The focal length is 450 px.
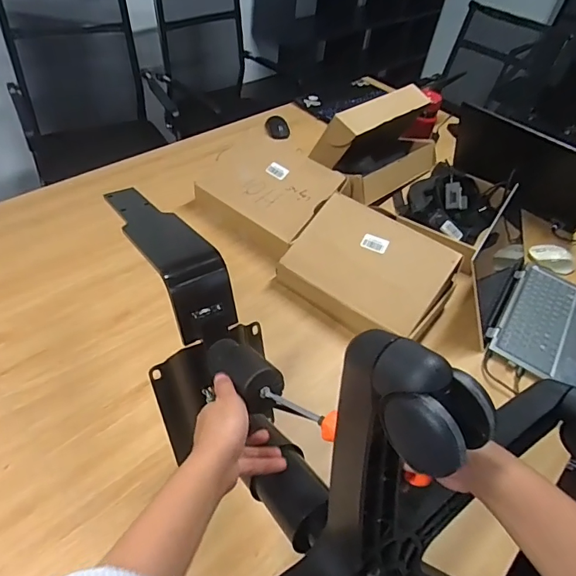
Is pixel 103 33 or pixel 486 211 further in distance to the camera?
pixel 103 33

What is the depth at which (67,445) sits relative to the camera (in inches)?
26.96

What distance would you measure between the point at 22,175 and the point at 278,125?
149.5 centimetres

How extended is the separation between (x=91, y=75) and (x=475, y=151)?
5.456 ft

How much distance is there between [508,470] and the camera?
1.047ft

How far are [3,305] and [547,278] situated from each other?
3.905 ft

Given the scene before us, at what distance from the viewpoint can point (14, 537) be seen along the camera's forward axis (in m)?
0.600

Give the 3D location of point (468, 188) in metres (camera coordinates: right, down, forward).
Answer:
(0.463, -0.256, 1.160)

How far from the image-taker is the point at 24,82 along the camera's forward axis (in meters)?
1.823

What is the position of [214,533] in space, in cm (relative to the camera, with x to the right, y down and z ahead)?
(-10.0, 33.3, 61.4)

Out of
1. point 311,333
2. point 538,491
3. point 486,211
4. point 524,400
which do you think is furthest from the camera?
point 486,211

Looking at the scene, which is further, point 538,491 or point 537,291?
point 537,291

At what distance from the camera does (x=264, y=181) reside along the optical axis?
105.7 centimetres

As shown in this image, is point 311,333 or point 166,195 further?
point 166,195

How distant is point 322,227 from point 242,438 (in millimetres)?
602

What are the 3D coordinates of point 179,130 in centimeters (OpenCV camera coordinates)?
(-46.6, -67.5, 194.3)

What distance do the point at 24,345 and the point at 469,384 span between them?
80.4 cm

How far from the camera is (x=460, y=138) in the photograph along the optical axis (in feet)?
4.255

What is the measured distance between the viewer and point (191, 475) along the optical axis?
13.85 inches

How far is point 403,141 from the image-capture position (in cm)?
124.7

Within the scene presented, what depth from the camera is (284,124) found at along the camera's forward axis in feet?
4.775

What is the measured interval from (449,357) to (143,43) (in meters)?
2.076

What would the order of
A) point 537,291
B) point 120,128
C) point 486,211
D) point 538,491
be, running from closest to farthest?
point 538,491
point 537,291
point 486,211
point 120,128
